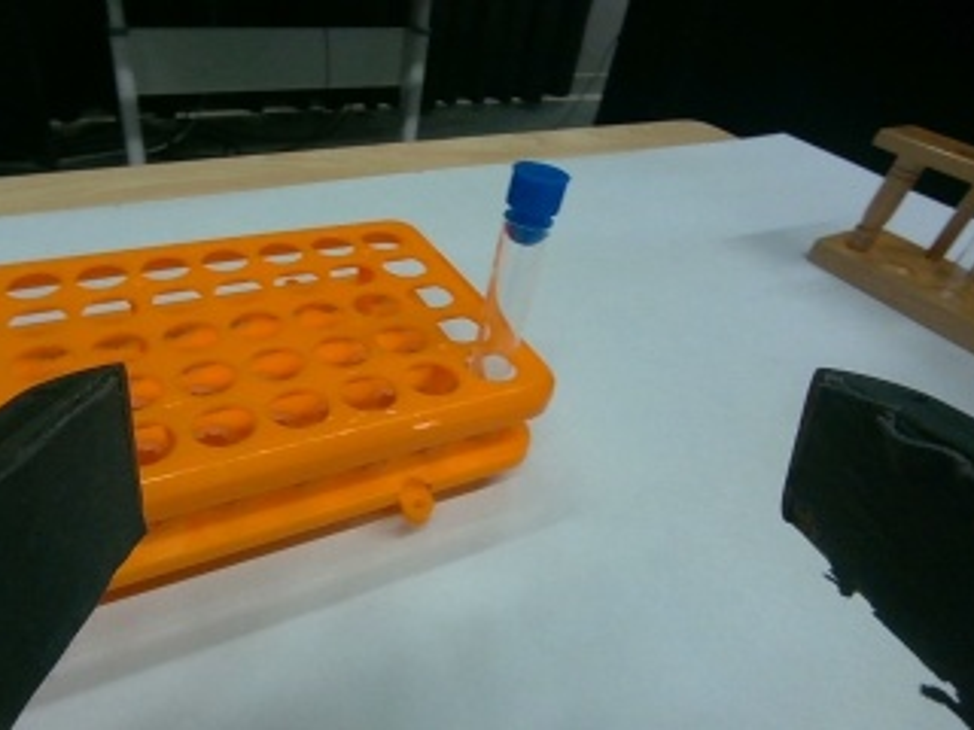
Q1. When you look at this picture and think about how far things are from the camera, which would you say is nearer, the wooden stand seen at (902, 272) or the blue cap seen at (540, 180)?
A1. The blue cap

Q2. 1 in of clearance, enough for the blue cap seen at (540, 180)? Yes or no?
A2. Yes

